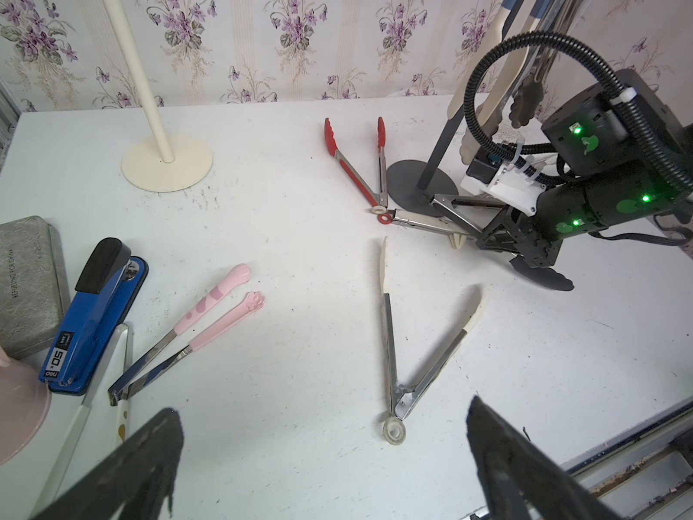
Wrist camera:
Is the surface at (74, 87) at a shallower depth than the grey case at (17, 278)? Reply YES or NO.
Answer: NO.
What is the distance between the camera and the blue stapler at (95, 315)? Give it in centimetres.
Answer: 28.3 centimetres.
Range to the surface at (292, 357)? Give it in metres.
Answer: 0.341 metres.
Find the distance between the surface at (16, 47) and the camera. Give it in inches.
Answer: 16.3 inches.
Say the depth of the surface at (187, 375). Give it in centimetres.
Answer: 30.7 centimetres.
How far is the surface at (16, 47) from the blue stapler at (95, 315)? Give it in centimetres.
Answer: 46.6 centimetres.
